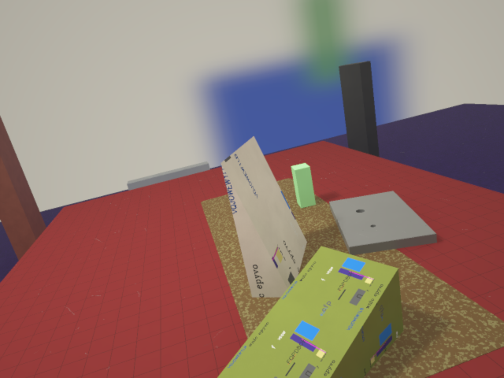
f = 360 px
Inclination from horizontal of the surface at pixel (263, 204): 74°
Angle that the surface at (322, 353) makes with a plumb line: 72°
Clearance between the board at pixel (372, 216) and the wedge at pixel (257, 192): 1.9 inches
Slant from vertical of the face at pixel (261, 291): 0°
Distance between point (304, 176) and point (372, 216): 5.5 inches
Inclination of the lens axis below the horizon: 18°
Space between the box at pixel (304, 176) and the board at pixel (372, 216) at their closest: 1.3 inches
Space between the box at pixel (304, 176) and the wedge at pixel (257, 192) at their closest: 4.8 inches
